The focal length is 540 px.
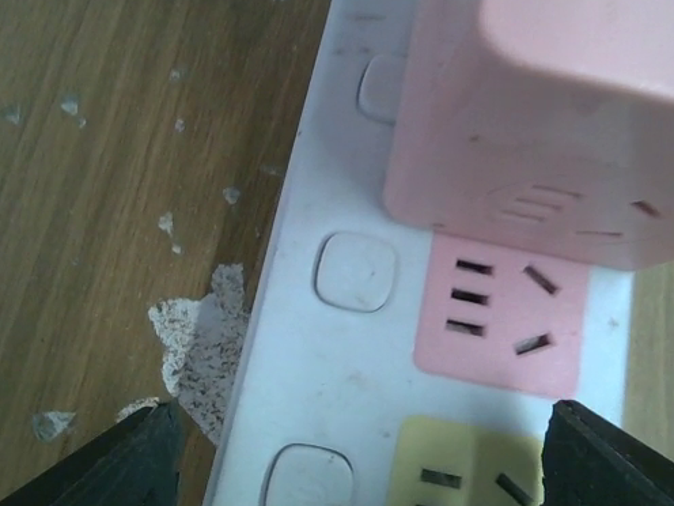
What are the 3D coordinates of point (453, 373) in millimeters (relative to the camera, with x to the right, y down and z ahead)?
(23, 23, 103)

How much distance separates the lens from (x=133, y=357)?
13.1cm

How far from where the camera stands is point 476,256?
10.9 centimetres

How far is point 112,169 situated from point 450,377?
0.331 feet

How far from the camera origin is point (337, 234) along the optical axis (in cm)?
10.8

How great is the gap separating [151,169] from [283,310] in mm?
63

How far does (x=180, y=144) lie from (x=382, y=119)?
5.9cm

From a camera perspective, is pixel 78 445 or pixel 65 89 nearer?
pixel 78 445

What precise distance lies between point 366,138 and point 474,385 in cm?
5.6

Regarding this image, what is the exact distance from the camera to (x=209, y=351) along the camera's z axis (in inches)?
5.19

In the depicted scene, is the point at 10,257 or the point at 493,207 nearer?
the point at 493,207

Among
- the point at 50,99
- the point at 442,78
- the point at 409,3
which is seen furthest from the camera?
the point at 50,99

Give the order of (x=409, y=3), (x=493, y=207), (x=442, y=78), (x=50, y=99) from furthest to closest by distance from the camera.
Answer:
(x=50, y=99) > (x=409, y=3) > (x=493, y=207) > (x=442, y=78)

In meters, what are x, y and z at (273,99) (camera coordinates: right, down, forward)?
(-0.017, -0.043, 0.148)

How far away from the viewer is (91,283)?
13.4 cm

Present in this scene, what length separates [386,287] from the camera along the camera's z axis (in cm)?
10.6

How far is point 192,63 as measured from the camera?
15.0 cm

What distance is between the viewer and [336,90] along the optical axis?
11.6 cm

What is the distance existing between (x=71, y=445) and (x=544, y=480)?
0.340 feet

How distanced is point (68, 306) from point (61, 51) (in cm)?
7.2

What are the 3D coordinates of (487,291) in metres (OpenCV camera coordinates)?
(0.031, 0.008, 0.108)

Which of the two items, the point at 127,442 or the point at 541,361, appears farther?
the point at 541,361

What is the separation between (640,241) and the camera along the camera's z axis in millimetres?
91
